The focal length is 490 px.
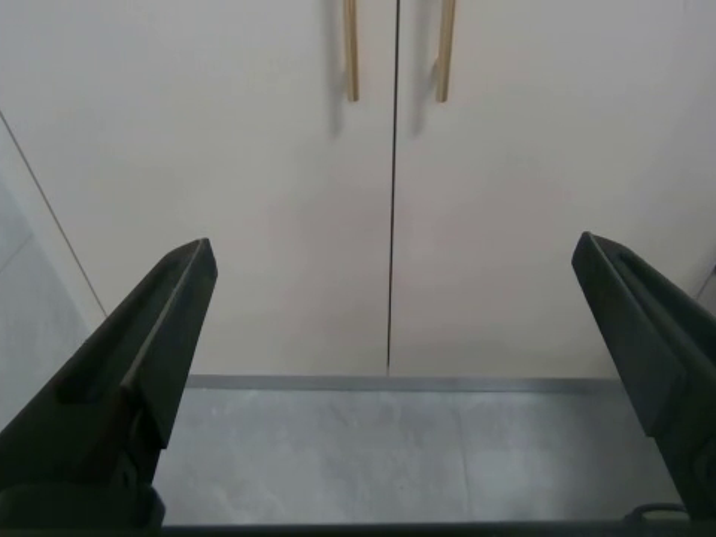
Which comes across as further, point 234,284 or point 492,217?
point 234,284

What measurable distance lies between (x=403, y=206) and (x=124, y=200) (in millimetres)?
322

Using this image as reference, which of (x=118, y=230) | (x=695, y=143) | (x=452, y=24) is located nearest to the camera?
(x=452, y=24)

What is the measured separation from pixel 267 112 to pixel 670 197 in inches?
17.91

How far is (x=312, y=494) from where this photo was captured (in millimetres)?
762

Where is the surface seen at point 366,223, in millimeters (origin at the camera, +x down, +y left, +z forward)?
(-54, -10, 571)

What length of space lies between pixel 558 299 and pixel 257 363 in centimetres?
45.4

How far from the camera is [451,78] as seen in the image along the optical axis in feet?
1.49

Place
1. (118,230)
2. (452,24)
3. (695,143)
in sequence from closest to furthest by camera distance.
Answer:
(452,24) < (695,143) < (118,230)

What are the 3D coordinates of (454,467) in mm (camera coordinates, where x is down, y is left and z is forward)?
(330, -160, 786)

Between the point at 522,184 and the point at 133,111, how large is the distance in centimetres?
41.7

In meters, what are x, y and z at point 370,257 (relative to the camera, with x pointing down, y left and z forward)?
(-0.014, -0.017, 0.606)

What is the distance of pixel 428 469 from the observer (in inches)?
30.92

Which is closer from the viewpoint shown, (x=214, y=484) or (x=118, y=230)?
(x=118, y=230)

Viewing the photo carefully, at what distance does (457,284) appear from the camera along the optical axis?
0.63 metres

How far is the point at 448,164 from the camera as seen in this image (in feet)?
1.70

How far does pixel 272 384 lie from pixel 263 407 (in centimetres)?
4.5

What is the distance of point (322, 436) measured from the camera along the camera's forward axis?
0.83 metres

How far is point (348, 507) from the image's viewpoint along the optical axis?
0.74 meters

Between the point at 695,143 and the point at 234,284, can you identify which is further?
the point at 234,284

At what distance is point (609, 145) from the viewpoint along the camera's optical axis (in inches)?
19.57

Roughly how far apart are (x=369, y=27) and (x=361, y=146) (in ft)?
0.38

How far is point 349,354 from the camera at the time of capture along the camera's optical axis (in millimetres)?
735
